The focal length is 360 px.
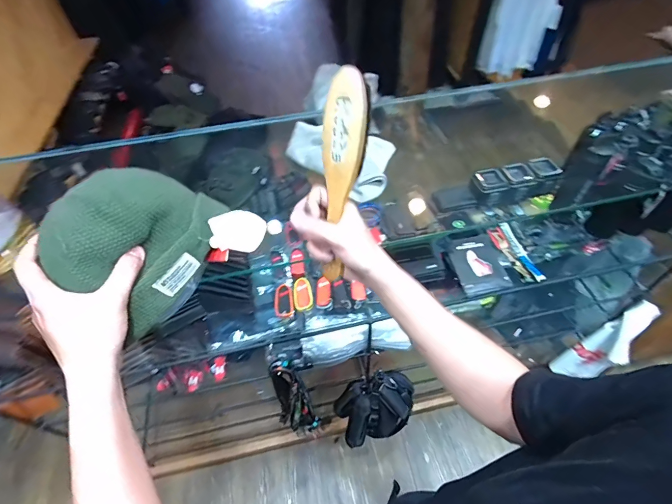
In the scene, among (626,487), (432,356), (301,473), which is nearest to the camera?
(626,487)

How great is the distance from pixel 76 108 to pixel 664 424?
2.72 meters

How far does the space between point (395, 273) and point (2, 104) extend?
7.419ft

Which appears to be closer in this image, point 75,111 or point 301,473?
point 301,473

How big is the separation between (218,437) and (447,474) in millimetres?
888

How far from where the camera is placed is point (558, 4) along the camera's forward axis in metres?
2.10

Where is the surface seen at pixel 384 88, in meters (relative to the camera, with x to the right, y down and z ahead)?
(0.358, -1.205, 2.640)

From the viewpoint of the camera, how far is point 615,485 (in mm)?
210

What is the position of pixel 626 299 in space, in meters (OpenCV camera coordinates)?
(0.905, 0.147, 1.117)

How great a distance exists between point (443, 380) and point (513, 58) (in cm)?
262.0

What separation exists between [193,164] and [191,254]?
2.12 m

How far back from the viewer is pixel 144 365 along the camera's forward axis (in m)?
0.82

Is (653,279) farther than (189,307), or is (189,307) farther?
(653,279)

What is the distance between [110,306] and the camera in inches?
12.97

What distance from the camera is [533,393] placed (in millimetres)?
398

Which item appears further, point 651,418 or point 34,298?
point 34,298

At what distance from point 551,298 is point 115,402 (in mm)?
1370

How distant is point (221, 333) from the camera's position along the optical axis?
0.95m

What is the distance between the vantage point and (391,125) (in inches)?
101.78

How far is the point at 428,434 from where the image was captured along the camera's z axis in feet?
4.76

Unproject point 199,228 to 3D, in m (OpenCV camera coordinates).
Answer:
(-0.139, -0.024, 0.365)

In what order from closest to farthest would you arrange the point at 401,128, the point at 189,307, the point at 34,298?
the point at 34,298 → the point at 189,307 → the point at 401,128

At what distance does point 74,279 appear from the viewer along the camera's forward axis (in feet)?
1.08
